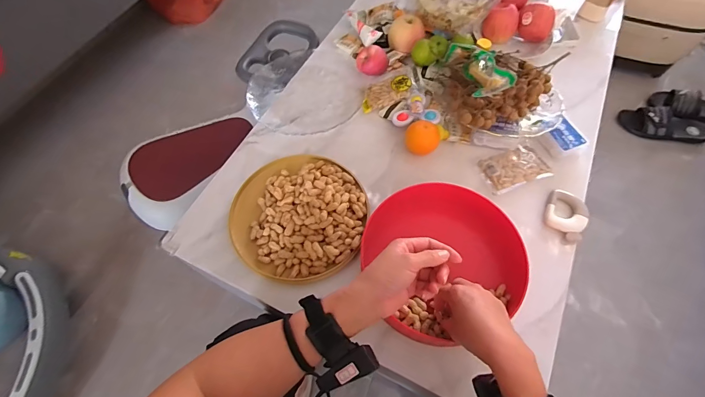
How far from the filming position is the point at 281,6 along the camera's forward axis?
1.583 meters

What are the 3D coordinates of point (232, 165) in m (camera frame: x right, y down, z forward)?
(-0.231, -0.063, 0.663)

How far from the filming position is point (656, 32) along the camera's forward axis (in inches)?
44.82

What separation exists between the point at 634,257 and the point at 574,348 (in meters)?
0.440

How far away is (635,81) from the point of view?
4.145 feet

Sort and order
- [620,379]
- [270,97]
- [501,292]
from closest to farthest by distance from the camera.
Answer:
[501,292], [270,97], [620,379]

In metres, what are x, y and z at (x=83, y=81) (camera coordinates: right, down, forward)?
(-0.897, -0.390, 1.144)

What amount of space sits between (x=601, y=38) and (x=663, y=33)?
1.750ft

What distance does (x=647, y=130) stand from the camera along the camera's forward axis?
1.124 m

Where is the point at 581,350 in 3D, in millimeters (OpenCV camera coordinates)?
(552, 368, 830)

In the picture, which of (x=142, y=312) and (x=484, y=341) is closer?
(x=484, y=341)

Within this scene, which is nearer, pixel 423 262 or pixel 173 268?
pixel 423 262

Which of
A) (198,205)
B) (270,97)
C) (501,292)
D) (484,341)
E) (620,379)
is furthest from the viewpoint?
(620,379)

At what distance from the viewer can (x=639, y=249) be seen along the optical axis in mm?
1079

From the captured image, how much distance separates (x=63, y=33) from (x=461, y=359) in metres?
1.389

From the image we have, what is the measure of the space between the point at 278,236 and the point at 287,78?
40.4 cm

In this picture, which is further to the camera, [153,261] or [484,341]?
[153,261]

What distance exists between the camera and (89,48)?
115.3 cm

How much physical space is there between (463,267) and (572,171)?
0.294m

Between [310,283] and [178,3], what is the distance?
1.416 m

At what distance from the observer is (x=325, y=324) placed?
1.267ft

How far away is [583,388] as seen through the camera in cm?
80.7

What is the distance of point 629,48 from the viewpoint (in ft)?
3.973
